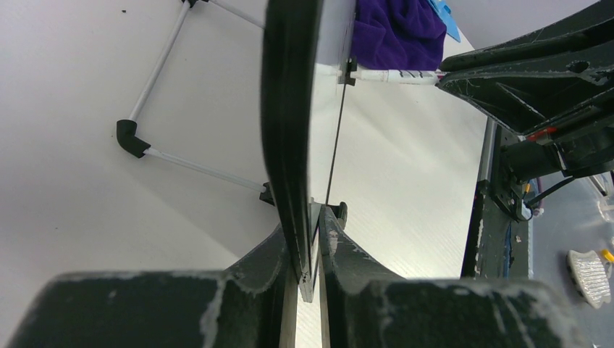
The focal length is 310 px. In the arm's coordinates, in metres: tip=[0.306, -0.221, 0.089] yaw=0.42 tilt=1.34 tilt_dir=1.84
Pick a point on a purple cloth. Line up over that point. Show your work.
Purple cloth: pixel (400, 28)
Going straight down, the gripper lands at: (243, 245)
Error right in the image ≈ 0.187 m
Error up in the image ≈ 0.303 m
Image right, in the arm's axes = (cos(yaw), sin(yaw)) = (cos(0.42), sin(0.42)) = (0.913, 0.408)
Image up, in the arm's axes = (-sin(yaw), cos(yaw)) = (-0.408, 0.913)
Move = error right × image right + error up × image up = 0.187 × (0.913, 0.408) + 0.303 × (-0.408, 0.913) = (0.047, 0.353) m
Target = tip + move = (0.306, -0.221) + (0.047, 0.353) = (0.353, 0.132) m
Distance to move = √(0.047² + 0.353²) = 0.356 m
Lined up before the move (within 0.02 m)? 0.356 ≥ 0.02, so no
